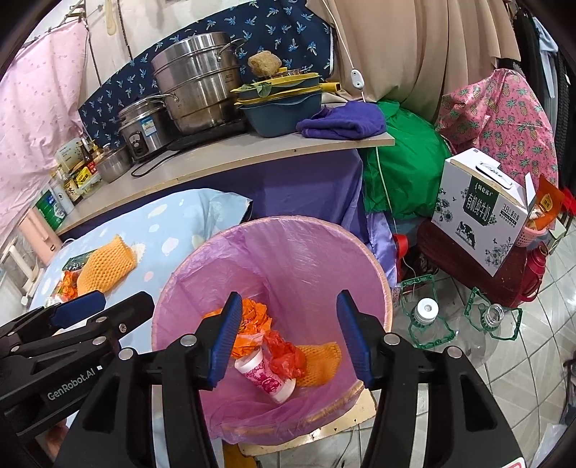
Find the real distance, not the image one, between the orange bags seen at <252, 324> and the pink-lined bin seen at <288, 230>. around 15.1 centimeters
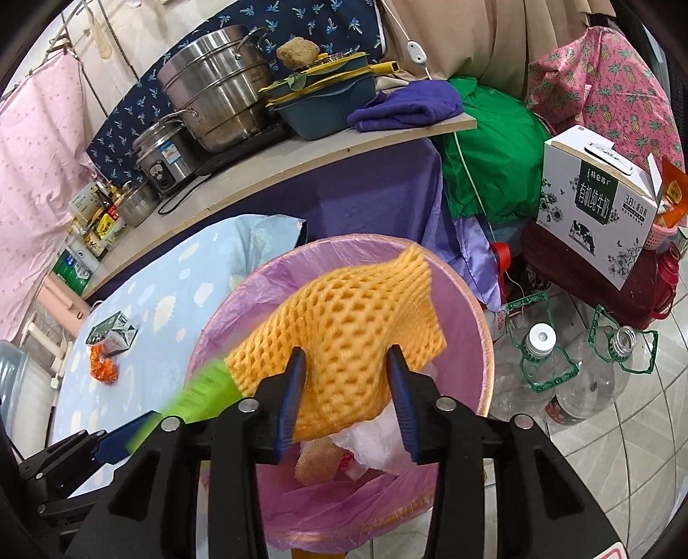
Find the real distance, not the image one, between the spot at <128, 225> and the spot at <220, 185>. around 58.9 centimeters
